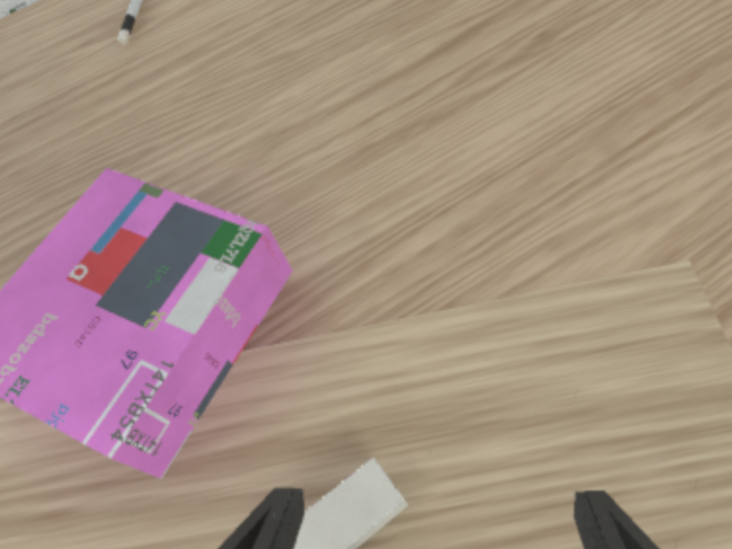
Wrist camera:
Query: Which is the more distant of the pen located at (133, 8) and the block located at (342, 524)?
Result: The pen
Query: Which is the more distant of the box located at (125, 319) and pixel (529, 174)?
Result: Pixel (529, 174)
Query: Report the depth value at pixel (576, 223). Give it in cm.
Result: 31.7 cm
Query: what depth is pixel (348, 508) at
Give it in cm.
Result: 25.0 cm
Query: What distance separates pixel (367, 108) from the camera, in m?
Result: 0.388 m
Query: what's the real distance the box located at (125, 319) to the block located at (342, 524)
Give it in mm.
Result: 135 mm
